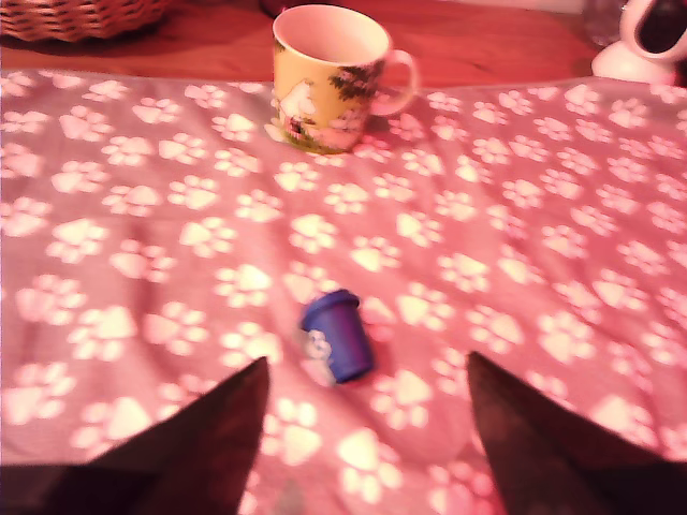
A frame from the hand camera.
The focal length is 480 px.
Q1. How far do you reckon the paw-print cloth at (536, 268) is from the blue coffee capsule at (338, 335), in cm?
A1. The actual distance between the paw-print cloth at (536, 268) and the blue coffee capsule at (338, 335) is close to 16.0 cm.

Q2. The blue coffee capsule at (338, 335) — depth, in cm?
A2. The distance from the camera to the blue coffee capsule at (338, 335) is 25.0 cm.

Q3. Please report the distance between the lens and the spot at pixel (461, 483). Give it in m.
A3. The depth of the spot at pixel (461, 483) is 0.236 m.

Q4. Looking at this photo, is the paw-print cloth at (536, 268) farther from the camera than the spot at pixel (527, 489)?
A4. Yes

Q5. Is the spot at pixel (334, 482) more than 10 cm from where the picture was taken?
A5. Yes

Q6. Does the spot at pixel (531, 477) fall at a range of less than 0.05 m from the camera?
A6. No

